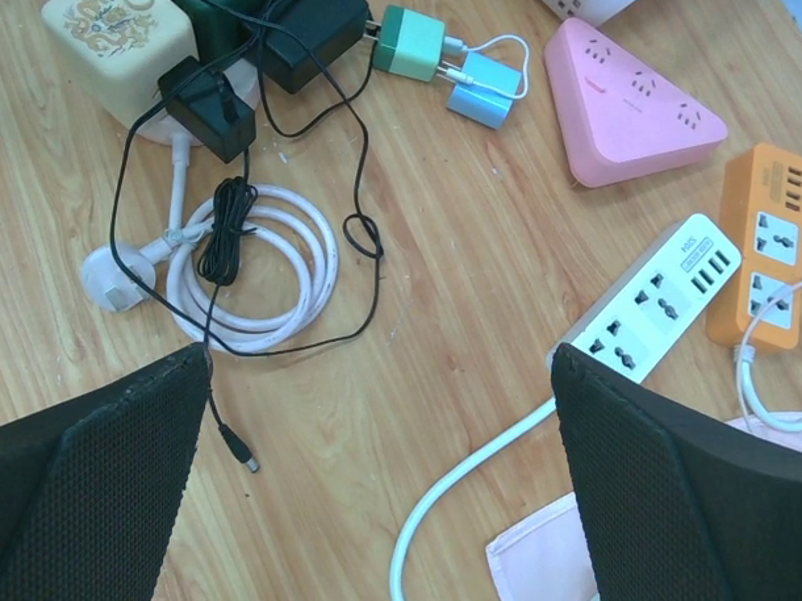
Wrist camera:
### If the camera were pointing due south, would the long white power strip at (634, 324) be east or west of the orange power strip at (765, 193)?
A) west
B) east
B

### If you slide a card upward over the picture from the bottom, which of the long white power strip at (634, 324) or the orange power strip at (765, 193) disappears later?
A) the long white power strip
B) the orange power strip
B

### Tapping the orange power strip at (765, 193) on its right edge sends it which way, away from the centre or toward the centre of the image?
A) away from the centre
B) toward the centre
B

